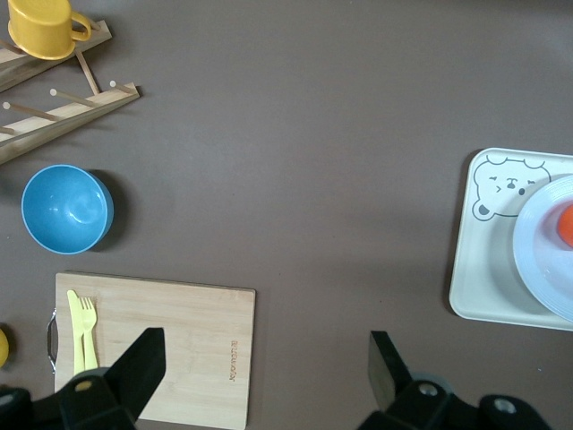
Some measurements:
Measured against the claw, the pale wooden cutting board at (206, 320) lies left.
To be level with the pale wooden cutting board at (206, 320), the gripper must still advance 38.6 centimeters.
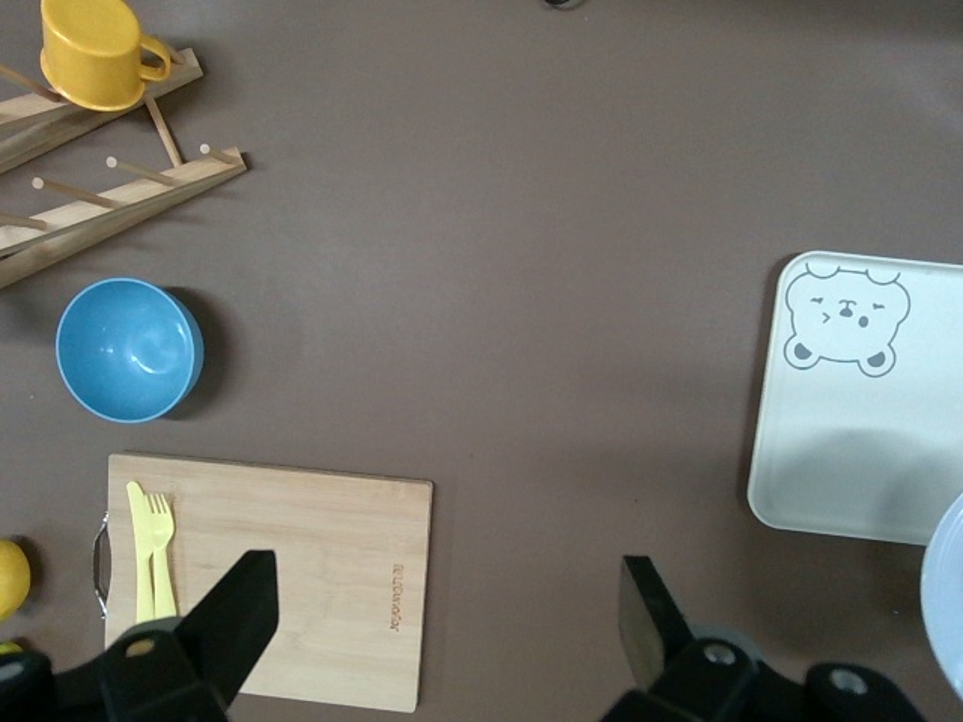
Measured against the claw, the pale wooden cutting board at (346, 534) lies left.
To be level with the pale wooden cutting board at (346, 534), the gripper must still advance 40.4 centimeters.
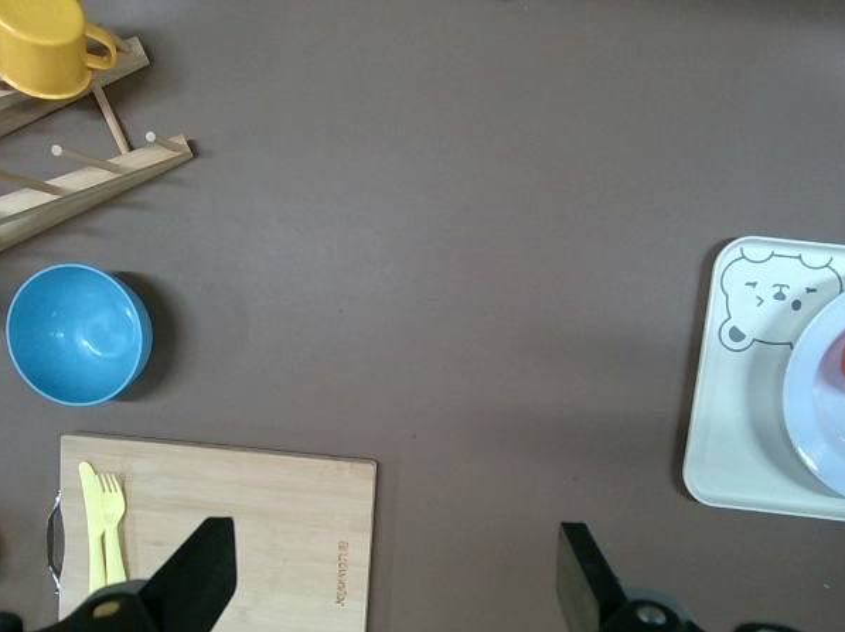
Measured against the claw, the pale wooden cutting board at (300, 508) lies left.
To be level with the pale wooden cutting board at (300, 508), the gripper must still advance 38.5 centimeters.
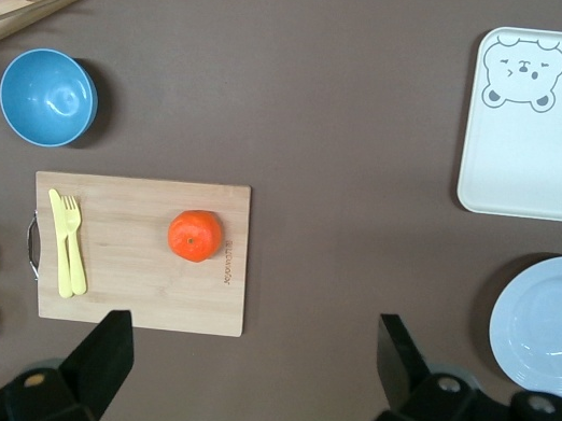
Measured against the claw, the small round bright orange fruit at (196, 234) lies left.
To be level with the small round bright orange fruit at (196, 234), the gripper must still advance 41.4 centimeters.
